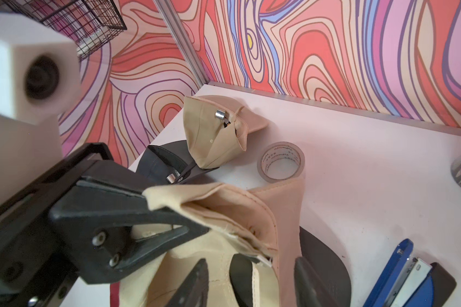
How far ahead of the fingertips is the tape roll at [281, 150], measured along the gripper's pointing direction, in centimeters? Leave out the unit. 31.9
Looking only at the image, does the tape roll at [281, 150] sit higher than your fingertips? yes
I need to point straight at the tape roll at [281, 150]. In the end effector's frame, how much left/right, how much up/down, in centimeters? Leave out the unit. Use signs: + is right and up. +5.9, -7.3
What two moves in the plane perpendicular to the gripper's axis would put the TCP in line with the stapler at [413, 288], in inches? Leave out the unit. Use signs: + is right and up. +8.3, -6.2
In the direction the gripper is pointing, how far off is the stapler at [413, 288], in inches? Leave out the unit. 3.4
